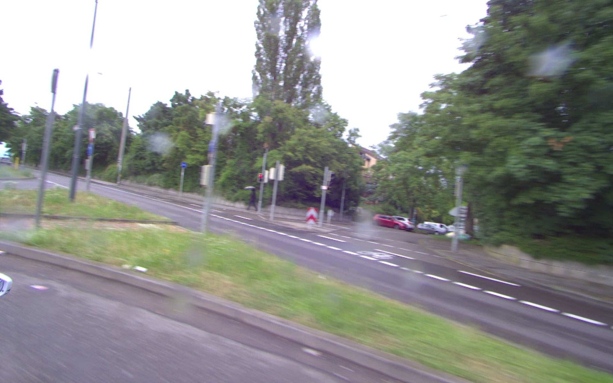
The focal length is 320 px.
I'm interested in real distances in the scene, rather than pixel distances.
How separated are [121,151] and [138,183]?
29.0 feet

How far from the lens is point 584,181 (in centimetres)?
845

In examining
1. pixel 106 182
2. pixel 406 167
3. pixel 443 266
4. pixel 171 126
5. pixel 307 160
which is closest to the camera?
pixel 443 266

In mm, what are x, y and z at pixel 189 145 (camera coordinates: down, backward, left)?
(-4599, -27734, 10429)

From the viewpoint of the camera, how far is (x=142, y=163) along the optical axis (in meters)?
33.7

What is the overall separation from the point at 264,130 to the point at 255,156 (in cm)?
271

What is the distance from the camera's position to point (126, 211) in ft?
36.1

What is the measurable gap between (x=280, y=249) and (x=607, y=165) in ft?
29.8

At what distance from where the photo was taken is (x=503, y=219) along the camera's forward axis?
12470 mm

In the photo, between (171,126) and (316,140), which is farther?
(171,126)

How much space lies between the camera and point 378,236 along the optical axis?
18182 mm

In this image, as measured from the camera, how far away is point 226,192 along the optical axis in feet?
84.0

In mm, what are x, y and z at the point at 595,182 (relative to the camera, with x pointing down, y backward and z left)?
(-460, -8501, -7754)

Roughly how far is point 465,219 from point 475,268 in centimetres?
1311

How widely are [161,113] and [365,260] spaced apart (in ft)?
99.2

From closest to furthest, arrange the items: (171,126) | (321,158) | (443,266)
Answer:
(443,266) → (321,158) → (171,126)

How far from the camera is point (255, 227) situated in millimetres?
13955

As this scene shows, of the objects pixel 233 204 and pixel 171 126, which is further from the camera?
pixel 171 126

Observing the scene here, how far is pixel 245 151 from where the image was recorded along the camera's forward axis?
1039 inches

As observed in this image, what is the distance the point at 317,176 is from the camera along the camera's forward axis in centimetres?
2577

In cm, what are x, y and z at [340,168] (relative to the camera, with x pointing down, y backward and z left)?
(-241, -2514, -257)

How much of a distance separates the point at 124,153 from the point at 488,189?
44557 mm

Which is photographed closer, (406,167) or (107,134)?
(406,167)
